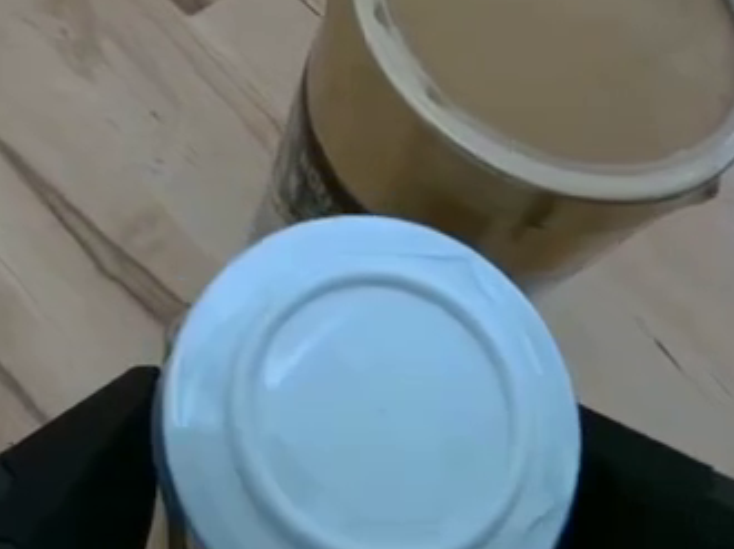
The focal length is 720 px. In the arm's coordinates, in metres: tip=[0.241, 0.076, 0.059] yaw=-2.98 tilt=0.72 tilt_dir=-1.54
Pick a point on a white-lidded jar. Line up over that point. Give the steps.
White-lidded jar: at (368, 427)
Spot straight below the gripper: (335, 404)
Offset right in the picture ≈ -0.004 m
Offset up in the picture ≈ -0.010 m
Picture right, in the arm's axes = (cos(yaw), sin(yaw)) = (cos(-2.98), sin(-2.98)) = (-0.987, -0.161)
Picture up, in the arm's axes = (-sin(yaw), cos(yaw)) = (0.161, -0.987)
Move = offset right × picture right + offset up × picture up = -0.004 × (-0.987, -0.161) + (-0.010) × (0.161, -0.987) = (0.002, 0.011) m
Goal = tip + move = (0.241, 0.076) + (0.002, 0.011) = (0.243, 0.087) m
Distance to move = √(0.002² + 0.011²) = 0.011 m
Already lined up (within 0.02 m)? 0.011 < 0.02, so yes
